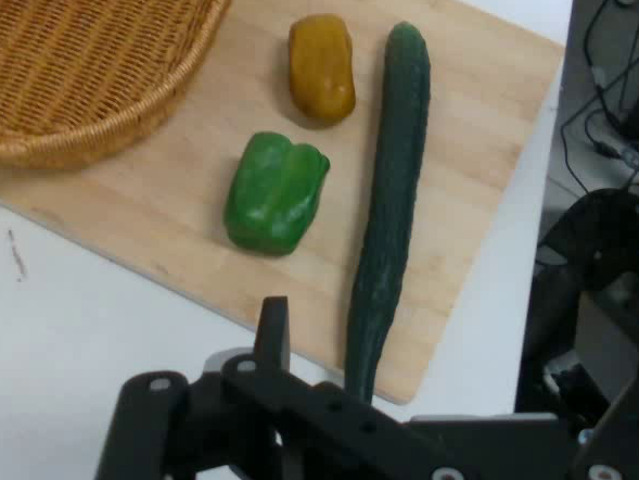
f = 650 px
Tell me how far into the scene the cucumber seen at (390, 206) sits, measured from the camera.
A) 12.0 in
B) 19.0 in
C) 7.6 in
B) 19.0 in
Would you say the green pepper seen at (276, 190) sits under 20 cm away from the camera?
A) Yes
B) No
B) No
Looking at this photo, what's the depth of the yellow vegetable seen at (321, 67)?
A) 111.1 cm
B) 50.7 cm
B) 50.7 cm
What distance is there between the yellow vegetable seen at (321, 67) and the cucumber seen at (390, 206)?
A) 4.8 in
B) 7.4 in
A) 4.8 in
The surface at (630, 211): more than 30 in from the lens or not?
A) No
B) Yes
B) Yes
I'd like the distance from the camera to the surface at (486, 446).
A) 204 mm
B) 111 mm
B) 111 mm
